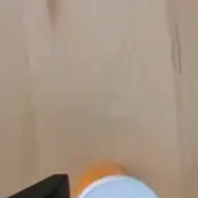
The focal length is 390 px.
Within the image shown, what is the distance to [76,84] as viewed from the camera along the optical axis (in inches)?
9.97

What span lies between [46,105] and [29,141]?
0.081ft

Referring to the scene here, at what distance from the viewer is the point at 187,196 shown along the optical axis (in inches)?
10.27

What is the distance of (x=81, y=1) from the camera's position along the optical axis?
0.254 metres

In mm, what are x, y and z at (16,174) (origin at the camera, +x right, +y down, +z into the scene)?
(-50, 47, 249)

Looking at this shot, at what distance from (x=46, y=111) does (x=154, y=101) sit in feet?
0.232

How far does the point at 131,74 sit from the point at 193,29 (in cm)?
5.4

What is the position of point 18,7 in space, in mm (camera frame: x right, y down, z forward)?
(-47, -55, 250)

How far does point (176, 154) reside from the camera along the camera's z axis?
0.260 meters

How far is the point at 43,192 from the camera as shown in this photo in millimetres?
91

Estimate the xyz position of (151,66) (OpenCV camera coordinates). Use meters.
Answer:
(0.036, -0.022, 0.259)

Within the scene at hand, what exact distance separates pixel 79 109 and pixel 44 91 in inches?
0.94

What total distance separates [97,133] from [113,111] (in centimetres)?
1.8

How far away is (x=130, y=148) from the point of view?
0.257 m

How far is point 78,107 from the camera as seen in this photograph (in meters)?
0.253

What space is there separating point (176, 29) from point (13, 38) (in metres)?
0.105

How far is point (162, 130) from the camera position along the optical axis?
259 mm

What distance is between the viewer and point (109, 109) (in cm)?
25.5
